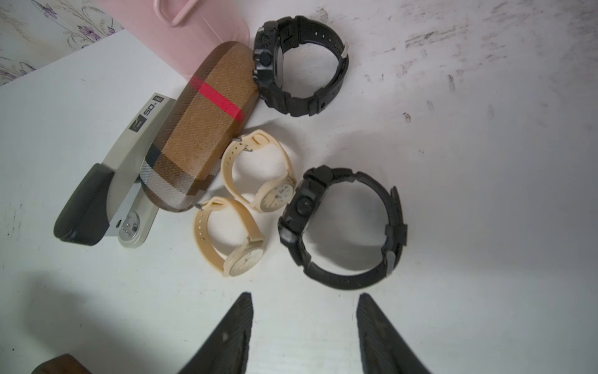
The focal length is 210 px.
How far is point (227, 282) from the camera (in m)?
0.18
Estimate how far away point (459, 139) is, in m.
0.15
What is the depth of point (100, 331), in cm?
21.8
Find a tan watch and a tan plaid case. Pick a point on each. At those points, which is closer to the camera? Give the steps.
Tan watch: at (246, 256), depth ≈ 15.5 cm
Tan plaid case: at (215, 104), depth ≈ 17.9 cm
Compare the depths: 15.5 < 17.9
Answer: tan watch
